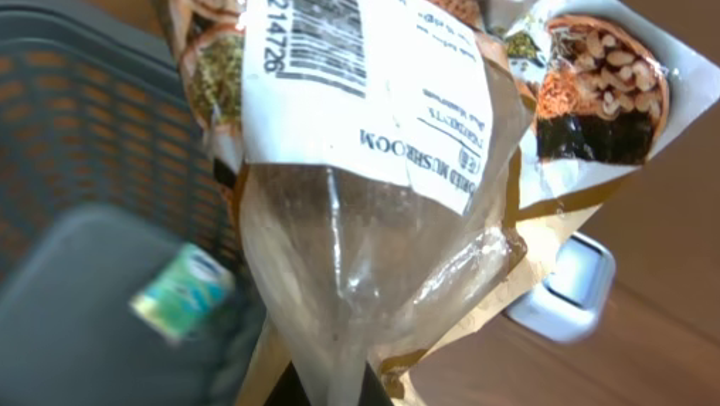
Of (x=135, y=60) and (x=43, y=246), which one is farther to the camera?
(x=43, y=246)

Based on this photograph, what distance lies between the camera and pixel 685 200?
1.878 feet

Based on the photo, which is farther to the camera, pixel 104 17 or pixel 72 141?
pixel 72 141

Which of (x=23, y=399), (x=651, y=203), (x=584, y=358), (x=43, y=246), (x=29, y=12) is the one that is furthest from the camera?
(x=584, y=358)

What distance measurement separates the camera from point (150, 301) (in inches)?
14.42

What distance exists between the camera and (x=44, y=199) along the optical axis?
43.2 cm

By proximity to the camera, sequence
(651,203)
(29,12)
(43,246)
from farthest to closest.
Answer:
(651,203), (43,246), (29,12)

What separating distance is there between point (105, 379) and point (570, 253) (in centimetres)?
55.6

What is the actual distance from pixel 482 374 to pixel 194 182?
418 millimetres

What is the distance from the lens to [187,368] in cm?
45.1

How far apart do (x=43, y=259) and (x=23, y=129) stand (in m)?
0.161

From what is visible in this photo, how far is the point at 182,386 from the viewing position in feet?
1.448

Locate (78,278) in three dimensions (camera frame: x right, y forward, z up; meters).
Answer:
(-0.293, 0.457, -0.079)

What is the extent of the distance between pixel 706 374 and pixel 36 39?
2.945 feet

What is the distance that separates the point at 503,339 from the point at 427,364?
0.386 feet

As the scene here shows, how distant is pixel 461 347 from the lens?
591 mm

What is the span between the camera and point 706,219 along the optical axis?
0.576 m

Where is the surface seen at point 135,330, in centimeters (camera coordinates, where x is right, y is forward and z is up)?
(-23.0, 45.2, -13.0)

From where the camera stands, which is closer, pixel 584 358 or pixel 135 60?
pixel 135 60

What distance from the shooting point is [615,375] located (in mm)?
641

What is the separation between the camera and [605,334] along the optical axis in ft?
2.191

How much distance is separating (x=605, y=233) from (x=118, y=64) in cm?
63.7

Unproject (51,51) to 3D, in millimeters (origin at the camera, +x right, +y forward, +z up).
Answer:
(-228, 324, 112)
